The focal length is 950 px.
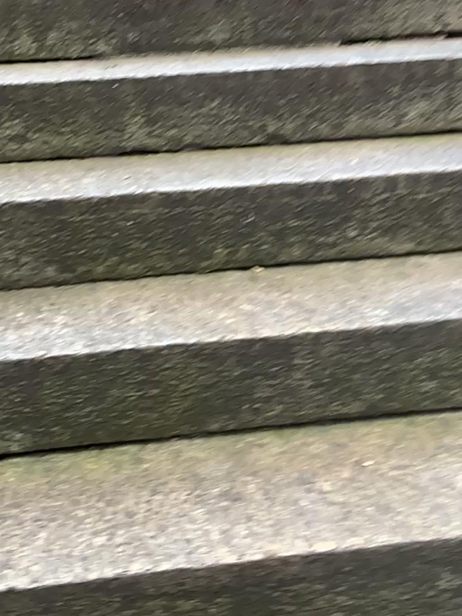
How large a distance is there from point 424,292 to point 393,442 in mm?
267

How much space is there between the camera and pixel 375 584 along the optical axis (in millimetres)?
1272

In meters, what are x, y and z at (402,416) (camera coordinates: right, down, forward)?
(0.28, 0.17, 1.55)

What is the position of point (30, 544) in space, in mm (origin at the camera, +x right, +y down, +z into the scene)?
(-262, 308, 1262)

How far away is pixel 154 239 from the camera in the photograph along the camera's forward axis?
172 centimetres

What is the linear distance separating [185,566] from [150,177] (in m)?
0.78

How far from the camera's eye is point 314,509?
1.31 meters

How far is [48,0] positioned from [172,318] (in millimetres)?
1002

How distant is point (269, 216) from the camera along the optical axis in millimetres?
1733

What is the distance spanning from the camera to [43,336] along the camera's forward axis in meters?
1.49

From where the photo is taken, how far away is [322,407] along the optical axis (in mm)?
1526

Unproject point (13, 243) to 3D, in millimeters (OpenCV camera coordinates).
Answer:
(-391, -116, 1697)

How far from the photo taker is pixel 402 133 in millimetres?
1971

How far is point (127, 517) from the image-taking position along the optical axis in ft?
4.33

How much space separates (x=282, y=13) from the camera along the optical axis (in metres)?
2.22

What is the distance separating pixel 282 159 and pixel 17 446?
0.73 m
